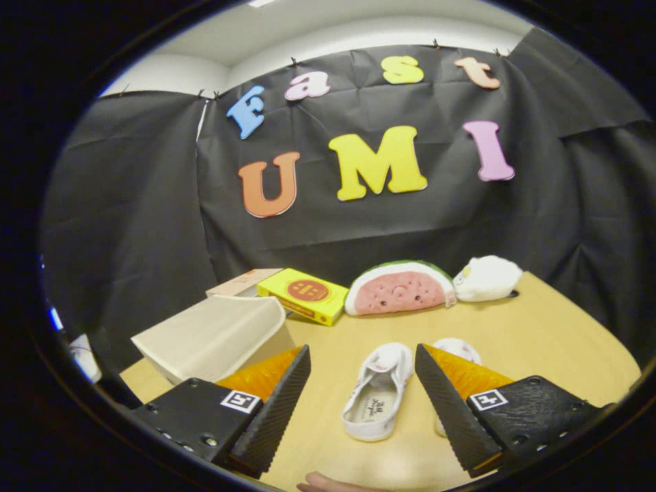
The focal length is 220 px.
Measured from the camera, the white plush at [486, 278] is 46 centimeters away.
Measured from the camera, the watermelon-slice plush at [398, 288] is 54 centimeters away.
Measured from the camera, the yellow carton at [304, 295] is 64 centimeters away.
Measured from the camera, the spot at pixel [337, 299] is 65 centimeters away.
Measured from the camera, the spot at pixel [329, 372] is 38 centimeters away.
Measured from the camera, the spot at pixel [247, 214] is 108 centimeters away.
